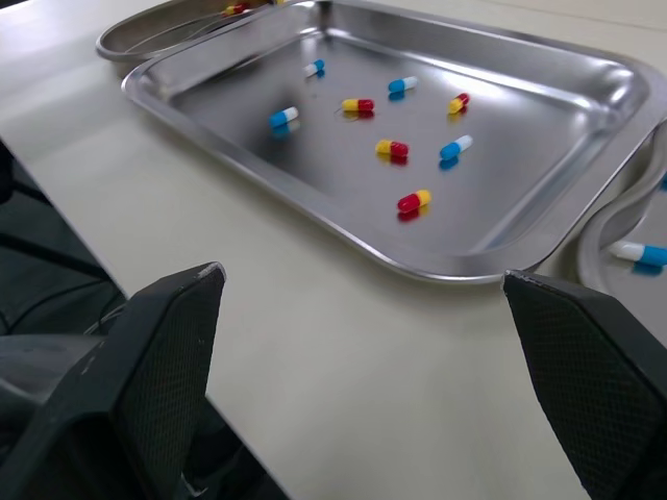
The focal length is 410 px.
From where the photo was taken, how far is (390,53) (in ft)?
1.094

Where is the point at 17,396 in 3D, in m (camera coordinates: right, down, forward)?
(-0.228, 0.102, 0.290)

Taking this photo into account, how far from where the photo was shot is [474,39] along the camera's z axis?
0.951 ft

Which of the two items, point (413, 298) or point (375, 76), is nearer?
point (413, 298)

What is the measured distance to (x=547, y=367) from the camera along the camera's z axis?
8.3 cm

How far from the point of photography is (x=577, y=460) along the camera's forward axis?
7.3cm

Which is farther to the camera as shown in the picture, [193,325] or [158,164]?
[158,164]

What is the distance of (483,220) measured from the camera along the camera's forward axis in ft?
0.659

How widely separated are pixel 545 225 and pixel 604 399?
107 mm

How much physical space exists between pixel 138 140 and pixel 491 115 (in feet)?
0.796

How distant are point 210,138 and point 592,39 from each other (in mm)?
296

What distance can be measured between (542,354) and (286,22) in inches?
14.18

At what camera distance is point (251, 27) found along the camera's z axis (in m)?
0.336

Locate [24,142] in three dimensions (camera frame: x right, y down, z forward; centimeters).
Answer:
(-23.4, -8.5, 30.3)

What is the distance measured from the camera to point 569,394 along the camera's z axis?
75mm

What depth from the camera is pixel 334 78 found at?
0.316 m

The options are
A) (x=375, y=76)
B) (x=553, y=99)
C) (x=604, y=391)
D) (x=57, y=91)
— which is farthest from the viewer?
(x=57, y=91)

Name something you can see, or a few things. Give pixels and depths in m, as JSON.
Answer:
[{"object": "counter", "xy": [344, 376], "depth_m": 0.154}, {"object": "steel tray", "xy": [532, 146], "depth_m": 0.235}]
